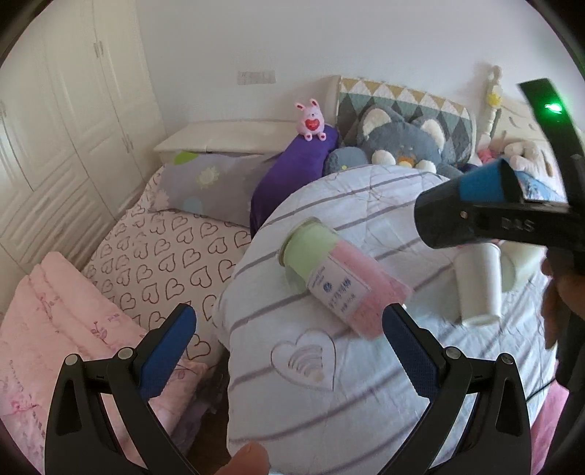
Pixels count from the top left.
**Question:** Please tell me the depth of the white cup at pixel column 477, row 285 as seen from the camera. Answer in metres.
**Answer:** about 0.182 m

**Question:** What's the distance from my viewpoint to the blue cup at pixel column 457, row 212 in metres?
**Answer:** about 0.139 m

**Question:** From where the camera is, is pixel column 429, row 151 the more distant one compared to the green cap at pixel column 312, row 244?
**Answer:** yes

**Question:** What's the camera-distance offset of pixel column 373, row 72 beyond pixel column 250, row 353 in metres?
**Answer:** about 0.628 m

